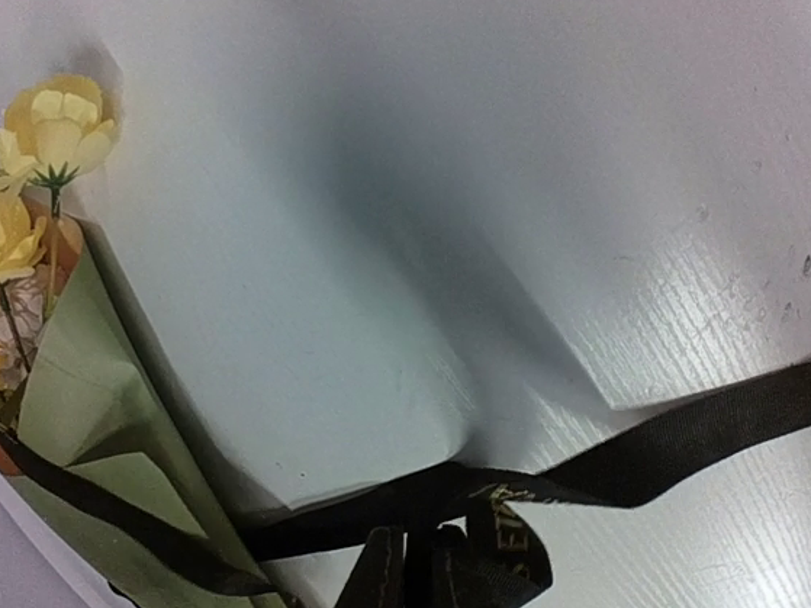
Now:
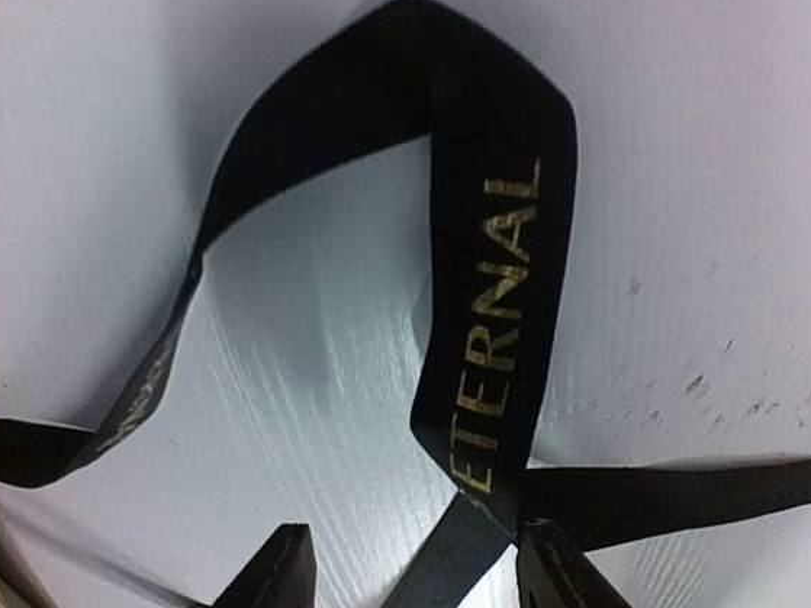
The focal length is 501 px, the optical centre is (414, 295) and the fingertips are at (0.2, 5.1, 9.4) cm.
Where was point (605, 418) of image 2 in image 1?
[746, 326]
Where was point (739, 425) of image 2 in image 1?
out of view
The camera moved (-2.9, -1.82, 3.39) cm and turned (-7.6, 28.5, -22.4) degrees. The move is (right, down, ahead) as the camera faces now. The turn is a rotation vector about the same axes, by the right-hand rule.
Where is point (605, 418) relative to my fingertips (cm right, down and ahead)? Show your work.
Match in image 1: (746, 326)
Lens distortion: too large to triangulate
Depth ≈ 11.9 cm
Right of the camera ≈ 4.9 cm
Down from the camera ≈ 3.1 cm
From the fingertips = (right, down, depth) - fingertips = (4.9, 3.1, 11.9) - (0.2, 5.1, 9.4) = (4.7, -2.0, 2.5) cm
Would the fingertips close on that exact spot? no
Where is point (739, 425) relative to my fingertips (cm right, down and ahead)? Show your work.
Match in image 1: out of view, so can't triangulate
Depth ≈ 12.0 cm
Right of the camera ≈ 9.3 cm
Down from the camera ≈ 3.8 cm
From the fingertips = (right, down, depth) - fingertips = (9.3, 3.8, 12.0) - (0.2, 5.1, 9.4) = (9.1, -1.3, 2.6) cm
Would the fingertips close on that exact spot? no
